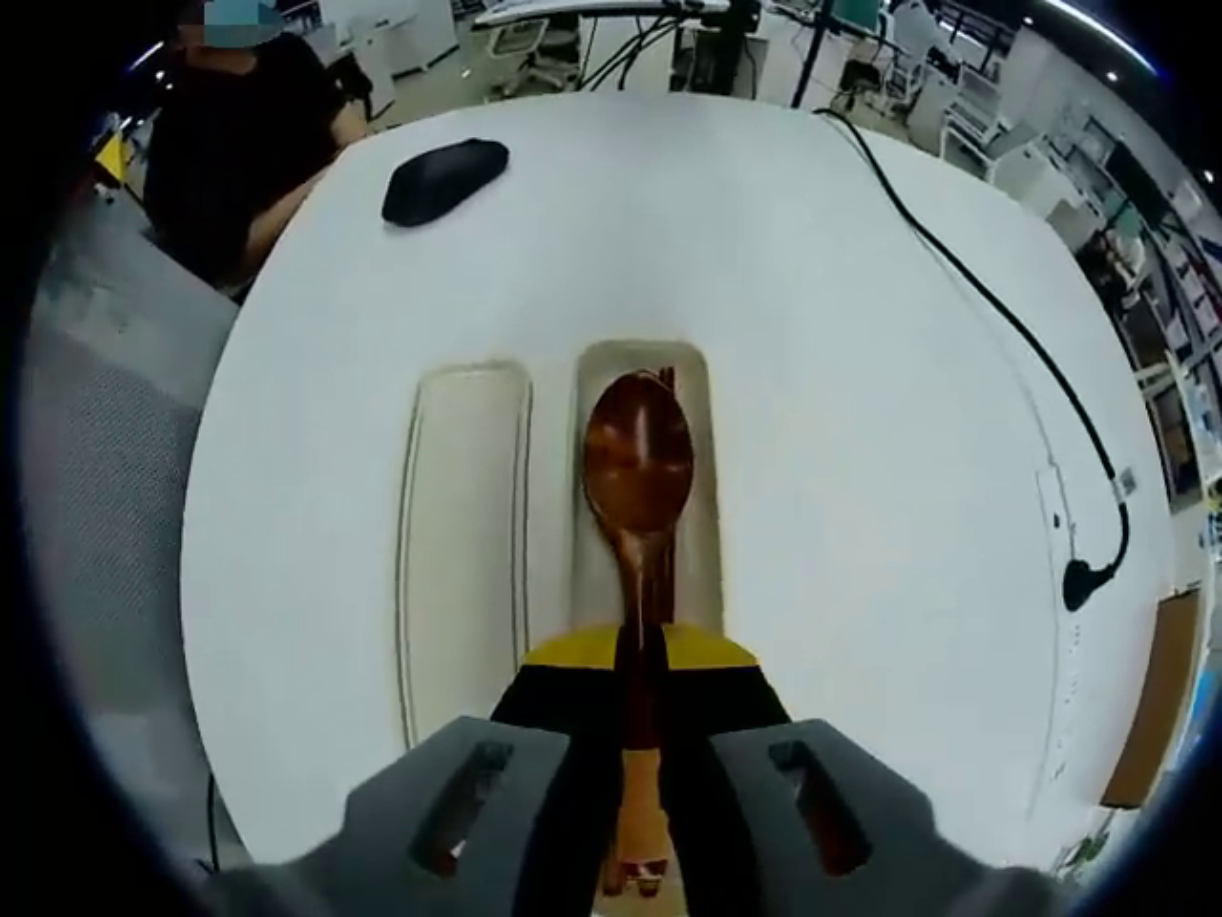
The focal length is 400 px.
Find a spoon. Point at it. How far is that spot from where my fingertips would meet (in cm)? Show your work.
Where the fingertips would meet: at (667, 606), depth: about 12.8 cm
Spoon: at (638, 463), depth: about 13.1 cm
Forward = object depth - fingertip depth = 13.1 - 12.8 = 0.3 cm
Right of the fingertips: about -1.0 cm
Down from the fingertips: about -4.8 cm
Straight-line distance = sqrt(forward^2 + right^2 + down^2) = sqrt(0.3^2 + (-1.0)^2 + (-4.8)^2) = 4.9 cm
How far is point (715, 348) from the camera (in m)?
0.183
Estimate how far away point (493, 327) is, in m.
0.182
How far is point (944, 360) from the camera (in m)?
0.194
